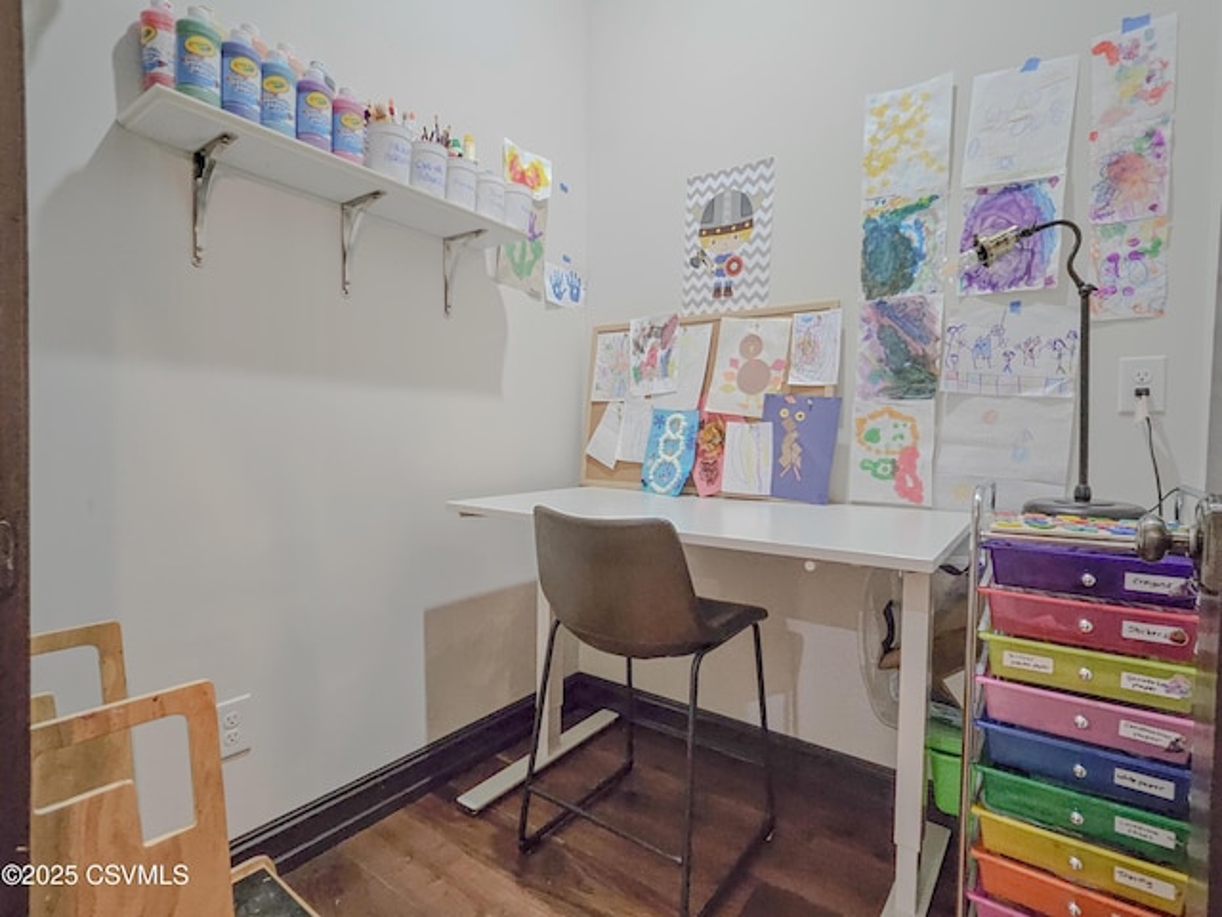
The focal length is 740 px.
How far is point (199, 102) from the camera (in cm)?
129.5
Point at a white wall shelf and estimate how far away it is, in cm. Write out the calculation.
Position in the image: (304, 174)
Edges: (121, 113), (522, 239)
Apparent size = sqrt((522 - 121)**2 + (239 - 113)**2) = 420 px
Real size ~ 84.6 cm
Distance = focal length * real size / apparent size = 740 * 84.6 / 420 = 149.1 cm
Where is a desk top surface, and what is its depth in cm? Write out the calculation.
Position in the image: (760, 526)
Edges: (447, 503), (963, 541)
Apparent size = sqrt((963 - 447)**2 + (541 - 503)**2) = 517 px
Real size ~ 108.7 cm
Distance = focal length * real size / apparent size = 740 * 108.7 / 517 = 155.6 cm
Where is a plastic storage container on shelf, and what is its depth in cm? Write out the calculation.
Position in the image: (1089, 721)
Edges: (980, 690), (1190, 744)
Apparent size = sqrt((1190 - 980)**2 + (744 - 690)**2) = 217 px
Real size ~ 34.0 cm
Distance = focal length * real size / apparent size = 740 * 34.0 / 217 = 115.9 cm
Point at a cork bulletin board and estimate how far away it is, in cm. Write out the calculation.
Position in the image: (713, 379)
Edges: (583, 444), (839, 316)
Apparent size = sqrt((839 - 583)**2 + (444 - 316)**2) = 286 px
Real size ~ 82.2 cm
Distance = focal length * real size / apparent size = 740 * 82.2 / 286 = 212.7 cm
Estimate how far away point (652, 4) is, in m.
2.286
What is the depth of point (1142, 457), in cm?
156.8
